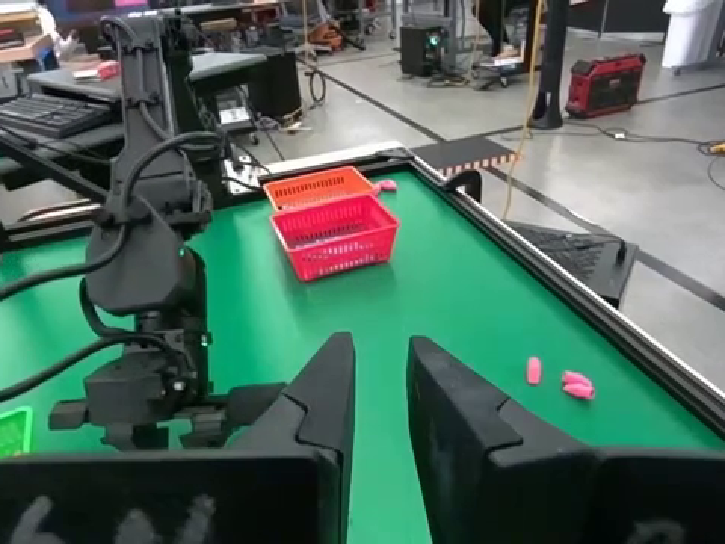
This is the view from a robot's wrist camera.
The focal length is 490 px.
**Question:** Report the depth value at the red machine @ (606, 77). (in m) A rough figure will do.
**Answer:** approx. 3.36 metres

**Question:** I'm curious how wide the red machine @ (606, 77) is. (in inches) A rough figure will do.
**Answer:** approx. 19 inches

